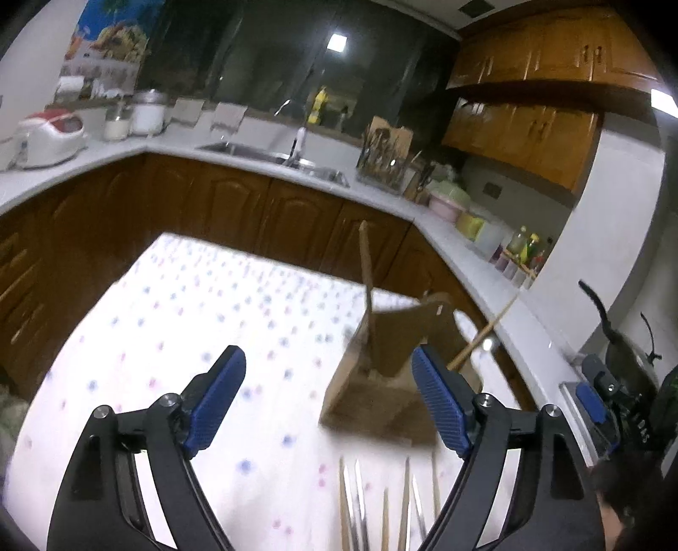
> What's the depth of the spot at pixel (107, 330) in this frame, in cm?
roughly 25.8 cm
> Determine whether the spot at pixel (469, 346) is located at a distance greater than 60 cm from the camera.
no
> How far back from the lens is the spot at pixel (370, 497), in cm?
roughly 21.1 cm
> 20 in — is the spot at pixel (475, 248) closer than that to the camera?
no
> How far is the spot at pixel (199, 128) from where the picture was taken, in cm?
roughly 137.5 cm
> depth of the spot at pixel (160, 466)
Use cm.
roughly 4.3 cm
